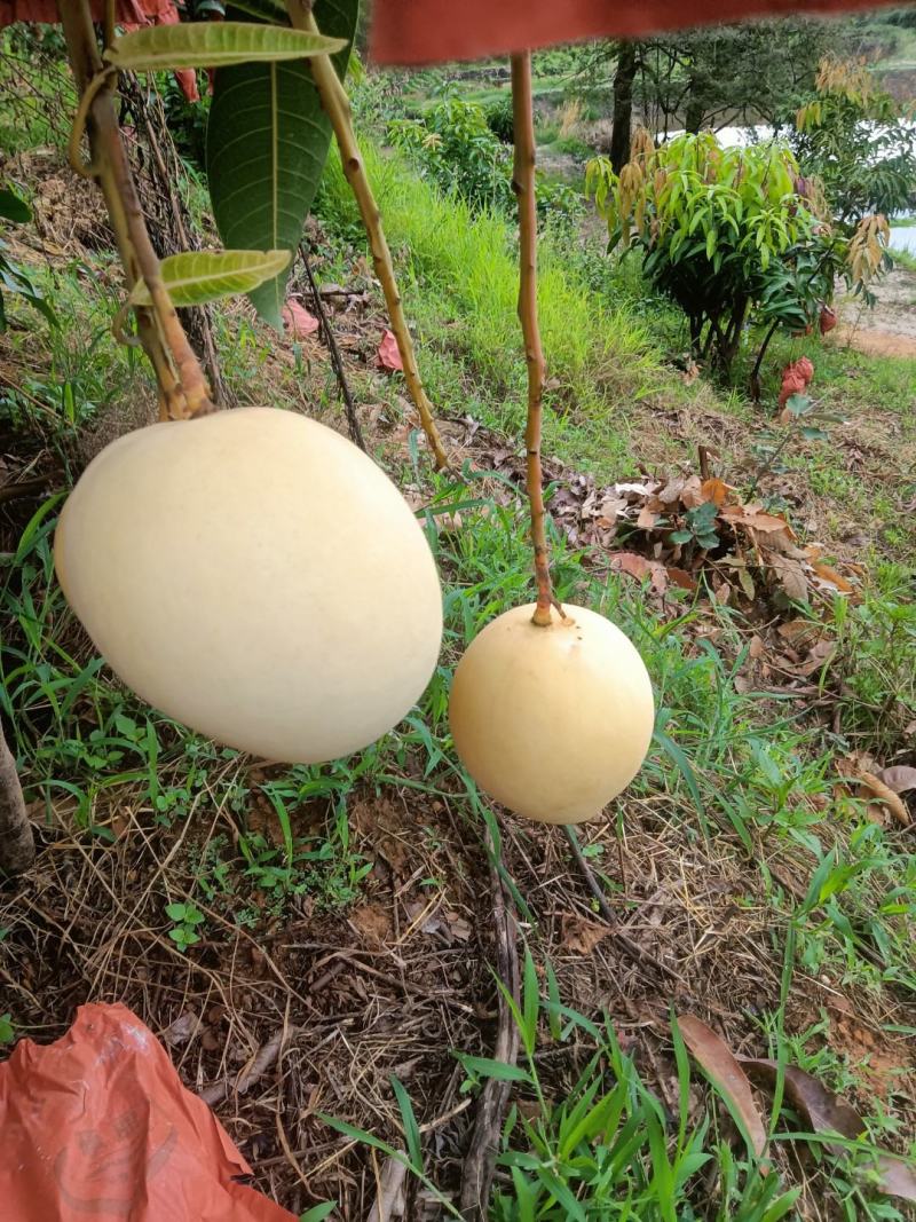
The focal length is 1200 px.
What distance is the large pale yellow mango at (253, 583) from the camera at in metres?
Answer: 0.382 metres.
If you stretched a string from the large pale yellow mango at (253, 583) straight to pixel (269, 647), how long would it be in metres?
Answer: 0.022 metres.
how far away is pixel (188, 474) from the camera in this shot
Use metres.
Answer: 0.385 metres.
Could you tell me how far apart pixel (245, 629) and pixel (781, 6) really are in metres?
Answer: 0.232 metres.
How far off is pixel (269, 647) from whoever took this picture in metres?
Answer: 0.388 metres.
